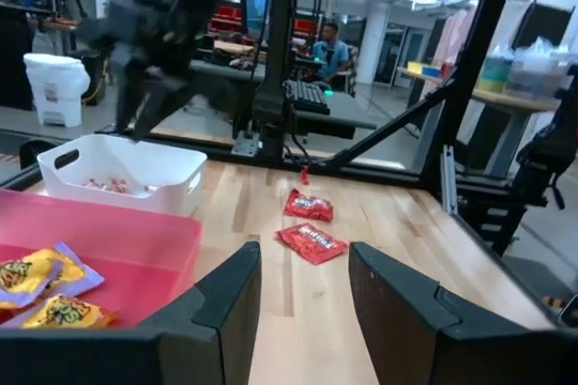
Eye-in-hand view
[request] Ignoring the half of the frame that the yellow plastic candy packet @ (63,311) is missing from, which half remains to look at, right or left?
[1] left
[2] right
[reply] 1
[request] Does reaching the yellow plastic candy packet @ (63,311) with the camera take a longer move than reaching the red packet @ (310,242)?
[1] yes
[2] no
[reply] 2
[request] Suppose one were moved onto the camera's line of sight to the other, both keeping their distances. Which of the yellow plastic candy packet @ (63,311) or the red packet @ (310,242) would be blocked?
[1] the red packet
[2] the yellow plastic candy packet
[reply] 1
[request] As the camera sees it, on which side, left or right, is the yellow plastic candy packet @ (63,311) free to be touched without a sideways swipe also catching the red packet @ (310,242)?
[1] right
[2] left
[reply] 2
